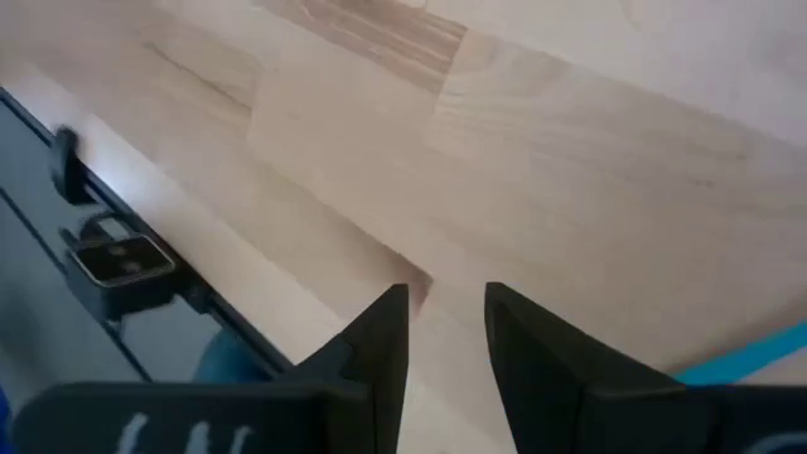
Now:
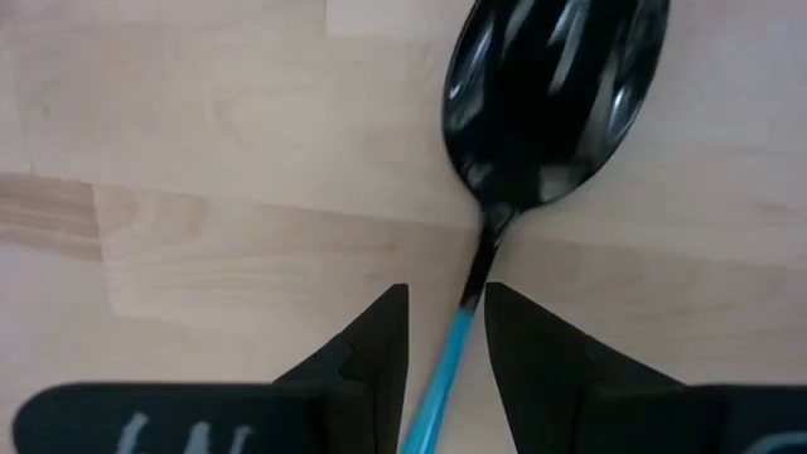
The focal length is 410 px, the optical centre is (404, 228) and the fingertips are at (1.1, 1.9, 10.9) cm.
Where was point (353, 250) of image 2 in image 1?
[695, 150]
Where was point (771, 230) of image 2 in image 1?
out of view
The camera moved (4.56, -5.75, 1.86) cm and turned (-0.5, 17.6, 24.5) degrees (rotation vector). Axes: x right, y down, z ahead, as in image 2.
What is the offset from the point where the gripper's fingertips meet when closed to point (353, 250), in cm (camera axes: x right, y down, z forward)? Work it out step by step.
Match in image 1: (695, 150)
Lens distortion: small
With the camera's turn undone = (695, 150) rotated by (0.5, -17.6, -24.5) degrees = (490, 82)
Shift in y = 82 - 250 = -168 px
Pixels from centre = 82 - 228 = -146 px
Depth = (focal length · move down - pixels from centre · move ahead) / shift = (410 · (-5.75) - (-146) · 1.86) / (-168) = (-2357.5 - (-271.56)) / (-168) = -2085.94 / (-168) = 12.4 cm
Right of the camera = (x - centre x) · depth / focal length = (353 - 404) · 12.4 / 410 = -1.5 cm
Down from the camera = (y - centre y) · depth / focal length = (250 - 228) · 12.4 / 410 = 0.7 cm
Offset = (right, down, depth) - fingertips = (-1.5, 0.7, 12.4) - (1.1, 1.9, 10.9) = (-2.6, -1.2, 1.5) cm
Between the fingers? no
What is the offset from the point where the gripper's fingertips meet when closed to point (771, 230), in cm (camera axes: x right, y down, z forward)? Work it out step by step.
Match in image 1: out of view, so can't triangulate
Depth by eye ≈ 10.1 cm
Right of the camera ≈ 9.2 cm
Down from the camera ≈ 0.0 cm
Offset = (right, down, depth) - fingertips = (9.2, 0.0, 10.1) - (1.1, 1.9, 10.9) = (8.1, -1.9, -0.8) cm
Between the fingers? no
